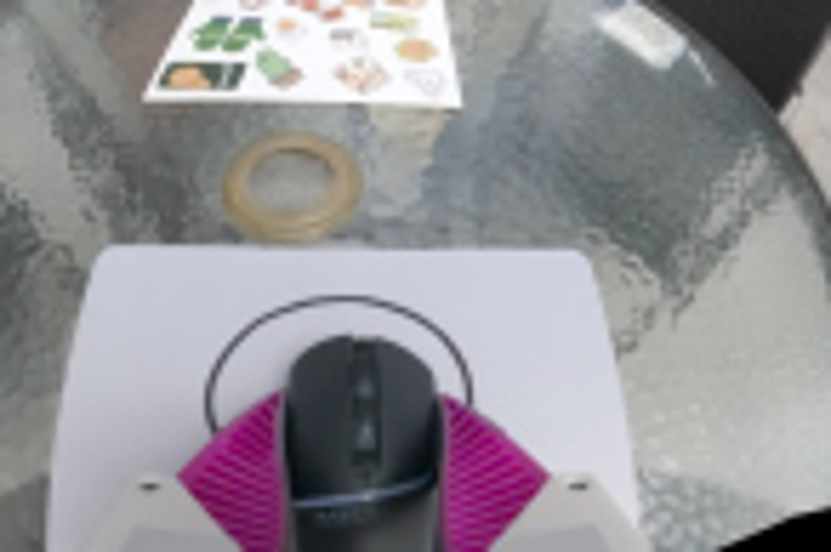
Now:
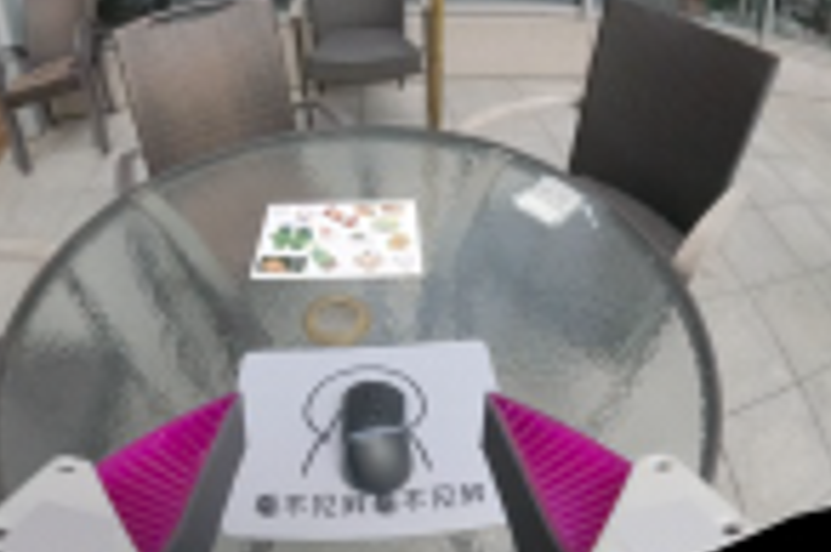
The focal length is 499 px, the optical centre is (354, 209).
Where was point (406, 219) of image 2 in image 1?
[430, 18]
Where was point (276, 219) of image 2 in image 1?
[206, 7]
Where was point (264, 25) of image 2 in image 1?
out of view
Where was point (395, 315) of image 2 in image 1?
[411, 179]
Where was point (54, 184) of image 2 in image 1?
hidden
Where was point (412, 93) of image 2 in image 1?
out of view
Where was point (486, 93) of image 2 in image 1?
out of view
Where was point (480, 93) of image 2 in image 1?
out of view
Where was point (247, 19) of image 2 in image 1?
out of view
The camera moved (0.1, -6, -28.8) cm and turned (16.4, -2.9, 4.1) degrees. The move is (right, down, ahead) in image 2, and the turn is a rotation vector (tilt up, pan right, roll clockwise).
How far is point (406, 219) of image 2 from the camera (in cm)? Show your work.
Match in image 1: (430, 18)
Lens distortion: too large to triangulate
Estimated depth ≈ 69.8 cm
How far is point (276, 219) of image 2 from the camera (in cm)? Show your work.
Match in image 1: (206, 7)
Lens distortion: too large to triangulate
Estimated depth ≈ 72.1 cm
